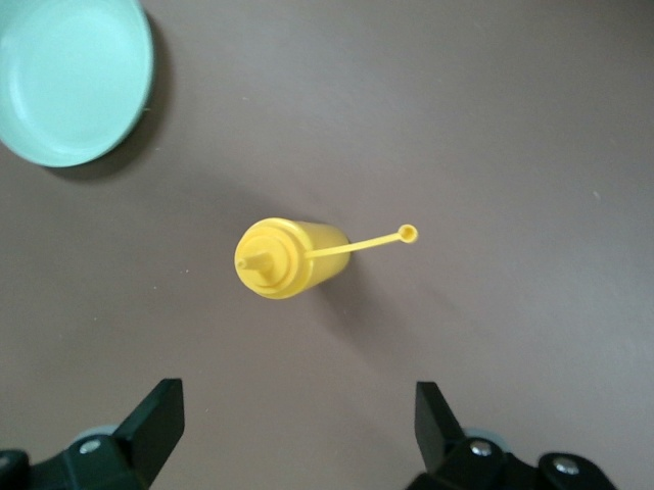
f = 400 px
Operator: The point at (68, 402) vs the point at (598, 386): is the first one nearer the camera?
Robot: No
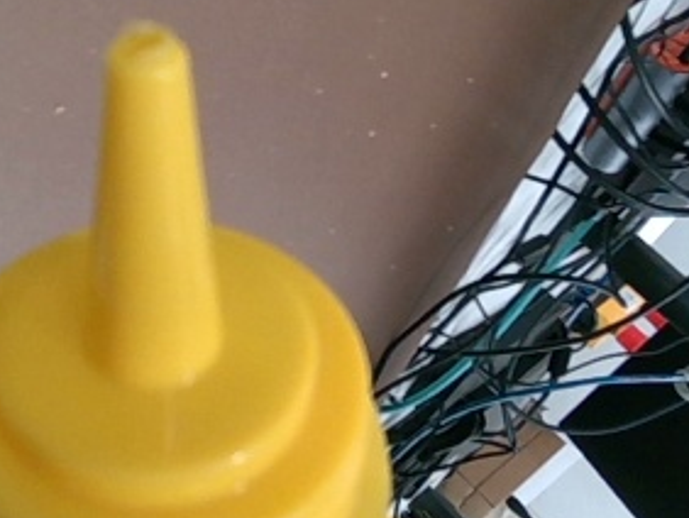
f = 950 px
Operator: The point at (23, 174) vs the point at (316, 37): is the first one nearer the camera?
Robot: Yes
